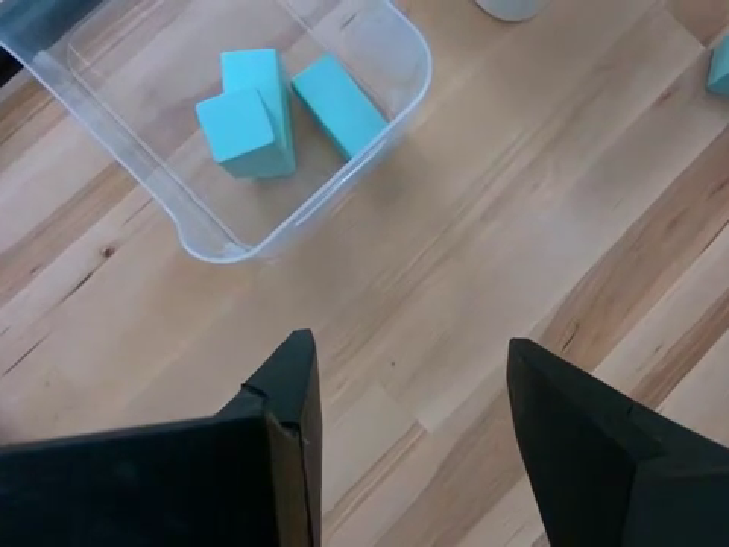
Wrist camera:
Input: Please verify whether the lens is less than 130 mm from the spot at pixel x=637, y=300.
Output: No
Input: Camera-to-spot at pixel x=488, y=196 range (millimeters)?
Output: The spot at pixel x=488, y=196 sits about 293 mm away.
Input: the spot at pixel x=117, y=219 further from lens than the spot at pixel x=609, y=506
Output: Yes
